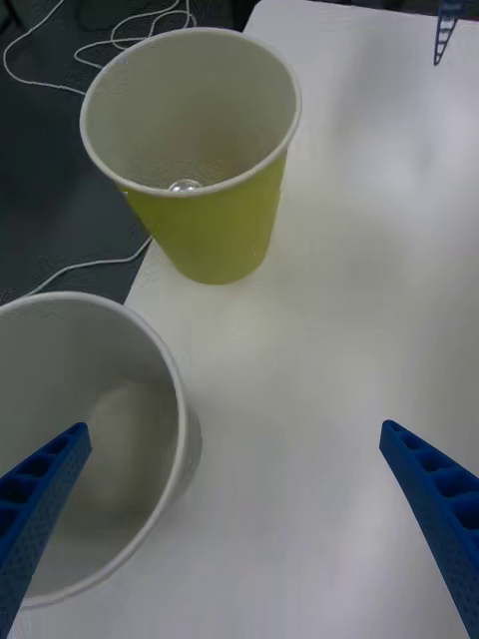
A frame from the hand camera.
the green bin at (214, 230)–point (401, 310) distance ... 29.3 cm
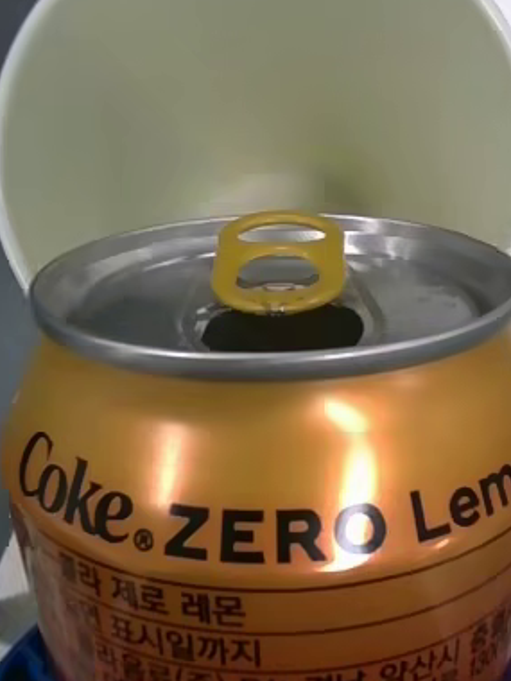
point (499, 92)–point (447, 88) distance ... 3.6 cm
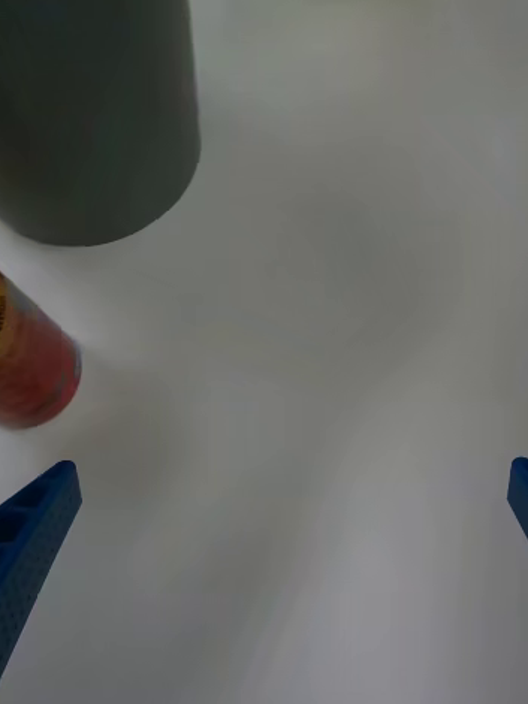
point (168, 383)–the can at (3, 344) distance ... 11.4 cm
